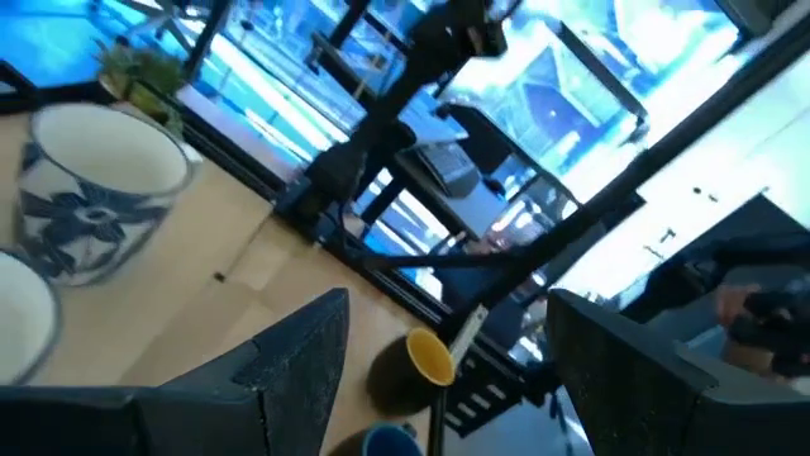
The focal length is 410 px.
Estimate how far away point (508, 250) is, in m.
0.762
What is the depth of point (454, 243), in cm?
122.8
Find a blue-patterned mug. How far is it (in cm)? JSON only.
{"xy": [105, 169], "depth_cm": 25.1}
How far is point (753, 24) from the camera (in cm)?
296.5
